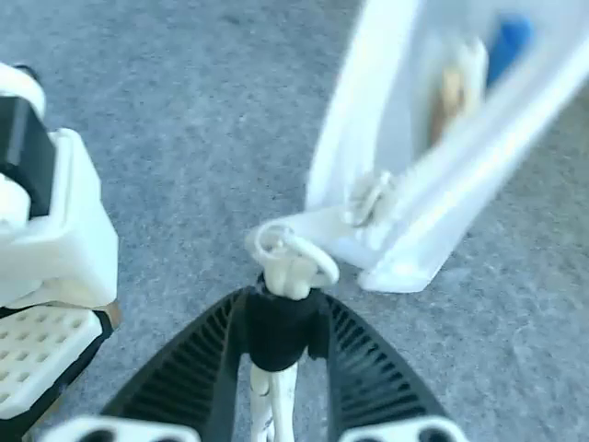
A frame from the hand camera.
| the surface at column 544, row 186 depth value | 33.3 cm |
| foreground pick, the surface at column 202, row 140 vs the surface at column 294, row 354 | The surface at column 294, row 354 |
| distance camera to the surface at column 575, row 250 | 30.2 cm |
| the surface at column 138, row 410 compared to the surface at column 312, row 286, nearer | The surface at column 138, row 410 |
| the surface at column 108, row 340 distance from viewpoint | 22.2 cm |
| measured distance the surface at column 138, row 410 to the surface at column 575, row 250 | 32.0 cm |
